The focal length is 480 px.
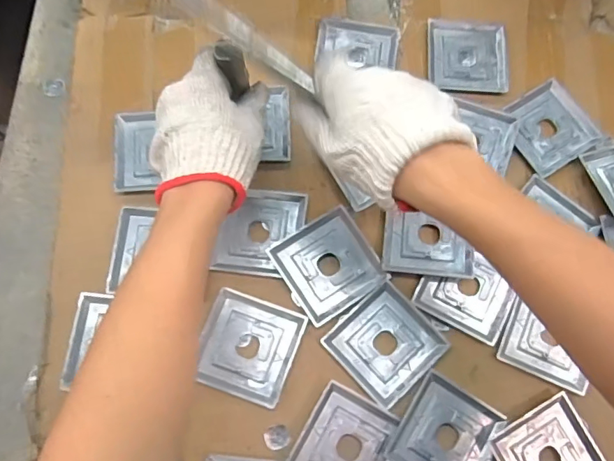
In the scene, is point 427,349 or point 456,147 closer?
point 456,147

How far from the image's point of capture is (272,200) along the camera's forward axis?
50.6 cm

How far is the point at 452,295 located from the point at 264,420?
8.56 inches

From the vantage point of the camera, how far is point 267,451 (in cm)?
43.6

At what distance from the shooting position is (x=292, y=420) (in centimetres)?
44.4

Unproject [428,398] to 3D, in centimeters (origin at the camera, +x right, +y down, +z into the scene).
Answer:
(11.3, 15.6, 43.2)

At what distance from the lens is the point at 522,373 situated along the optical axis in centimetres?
44.3

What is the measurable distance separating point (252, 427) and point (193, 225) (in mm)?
204

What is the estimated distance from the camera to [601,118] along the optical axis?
539 mm

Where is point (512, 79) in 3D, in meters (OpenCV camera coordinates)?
(0.234, -0.171, 0.550)

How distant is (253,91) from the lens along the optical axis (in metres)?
0.467

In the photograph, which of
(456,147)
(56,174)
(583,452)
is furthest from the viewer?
(56,174)

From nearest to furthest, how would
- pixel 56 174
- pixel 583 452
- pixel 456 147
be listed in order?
pixel 456 147 → pixel 583 452 → pixel 56 174

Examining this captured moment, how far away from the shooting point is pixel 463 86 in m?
0.551

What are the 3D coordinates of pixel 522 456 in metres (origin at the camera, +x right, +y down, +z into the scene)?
(0.195, 0.205, 0.413)

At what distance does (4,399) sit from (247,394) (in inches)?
8.83

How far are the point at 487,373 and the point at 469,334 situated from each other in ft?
0.133

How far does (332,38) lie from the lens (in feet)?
1.863

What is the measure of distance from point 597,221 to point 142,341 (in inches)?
17.52

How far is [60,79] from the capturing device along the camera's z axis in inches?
22.05

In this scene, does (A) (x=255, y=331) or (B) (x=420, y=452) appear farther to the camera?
(A) (x=255, y=331)

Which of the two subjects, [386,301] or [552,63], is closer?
[386,301]

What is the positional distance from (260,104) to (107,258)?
212mm
